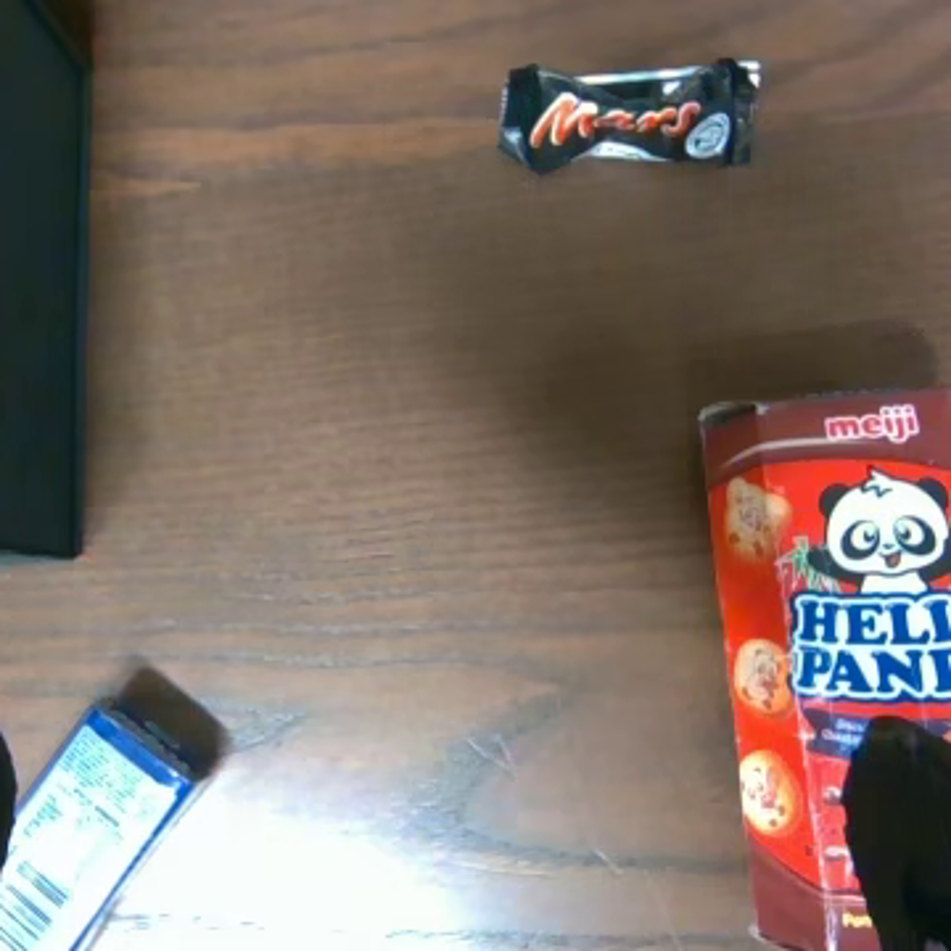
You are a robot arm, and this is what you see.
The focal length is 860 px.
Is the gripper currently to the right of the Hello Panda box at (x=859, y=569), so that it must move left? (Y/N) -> N.
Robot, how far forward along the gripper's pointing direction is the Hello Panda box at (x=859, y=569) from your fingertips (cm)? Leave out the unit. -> 11.9
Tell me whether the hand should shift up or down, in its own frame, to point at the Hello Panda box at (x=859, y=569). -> down
